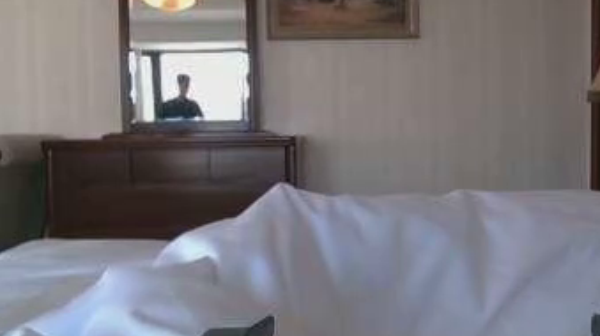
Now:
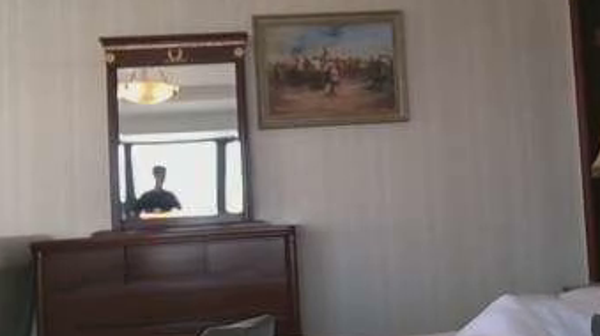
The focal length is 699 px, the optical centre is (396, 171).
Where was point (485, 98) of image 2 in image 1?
[498, 17]
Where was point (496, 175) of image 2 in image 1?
[503, 97]
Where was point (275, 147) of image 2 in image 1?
[283, 59]
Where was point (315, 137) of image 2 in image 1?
[324, 50]
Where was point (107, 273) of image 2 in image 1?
[113, 173]
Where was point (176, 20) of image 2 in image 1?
out of view
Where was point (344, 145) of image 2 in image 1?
[351, 60]
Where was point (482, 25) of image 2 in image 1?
out of view
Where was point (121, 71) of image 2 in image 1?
out of view
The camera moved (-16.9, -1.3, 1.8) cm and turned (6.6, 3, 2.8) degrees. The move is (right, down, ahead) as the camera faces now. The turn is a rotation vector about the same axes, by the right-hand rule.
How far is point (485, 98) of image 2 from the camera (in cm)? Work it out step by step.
In image 1: (498, 17)
Lens distortion: small
With the camera's turn undone = (498, 17) rotated by (-6.6, -3, -2.8) degrees = (454, 97)
Shift in x = 454 - 485 = -31 px
Pixels from centre = 454 - 396 = 58 px
Depth = (focal length × move right - pixels from centre × move ahead) / shift = (699 × (-16.9) - 58 × 1.8) / (-31) = (-11813.1 - 104.4) / (-31) = -11917.5 / (-31) = 384.4 cm
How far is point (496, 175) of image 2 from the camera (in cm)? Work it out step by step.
In image 1: (503, 97)
Lens distortion: small
With the camera's turn undone = (503, 97) rotated by (-6.6, -3, -2.8) degrees = (464, 174)
Shift in x = 464 - 496 = -32 px
Pixels from centre = 464 - 396 = 68 px
Depth = (focal length × move right - pixels from centre × move ahead) / shift = (699 × (-16.9) - 68 × 1.8) / (-32) = (-11813.1 - 122.4) / (-32) = -11935.5 / (-32) = 373.0 cm
